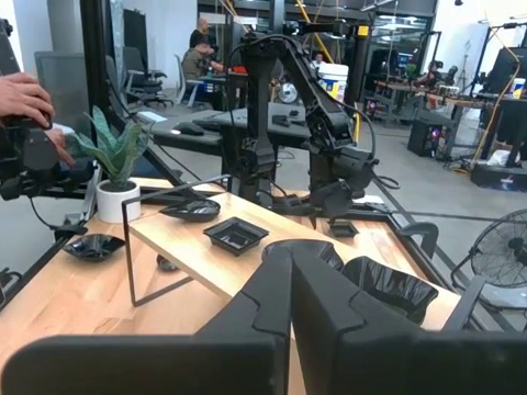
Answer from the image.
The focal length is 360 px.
Along the gripper's pointing direction, the glossy black teardrop-shaped mini plate at (198, 210) lies ahead of the fingertips by 37.8 cm.
The sideways correction needed to align the end effector with the square black plate at (234, 235) is 4.1 cm to the left.
To be in line with the glossy black teardrop-shaped mini plate at (198, 210), the fingertips should slide 9.6 cm to the left.
The approach depth from the fingertips to the square black plate at (234, 235) is about 31.5 cm.
